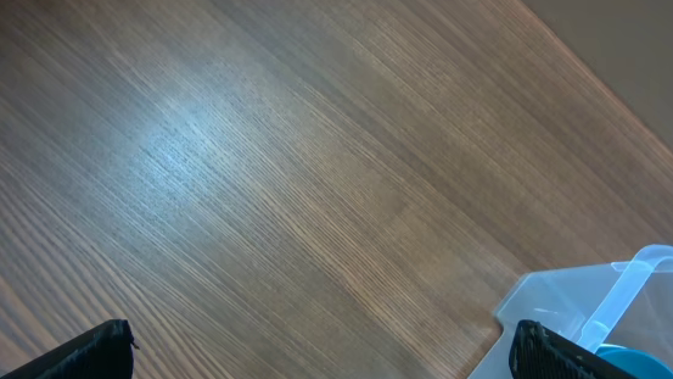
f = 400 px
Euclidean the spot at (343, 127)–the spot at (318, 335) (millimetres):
197
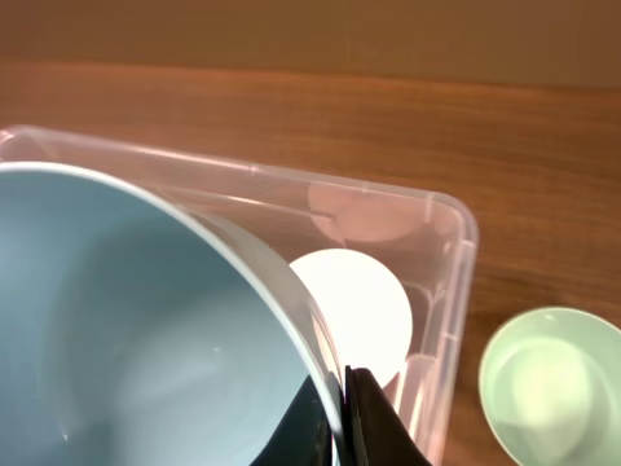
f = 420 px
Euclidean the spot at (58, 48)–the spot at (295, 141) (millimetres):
382
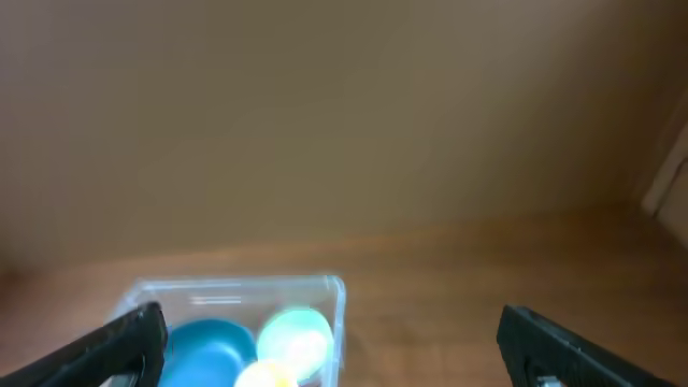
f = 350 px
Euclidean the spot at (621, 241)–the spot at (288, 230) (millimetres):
692
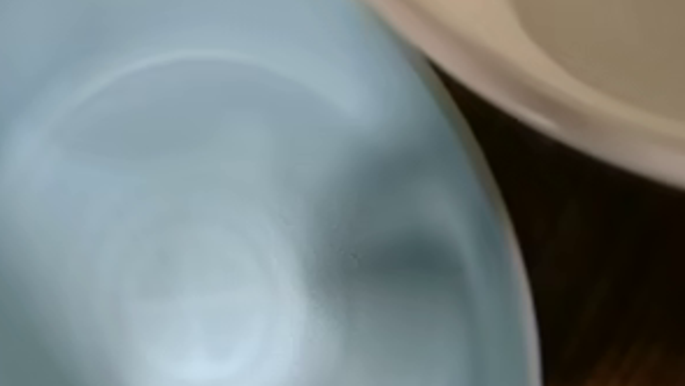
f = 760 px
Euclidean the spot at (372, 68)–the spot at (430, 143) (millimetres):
14
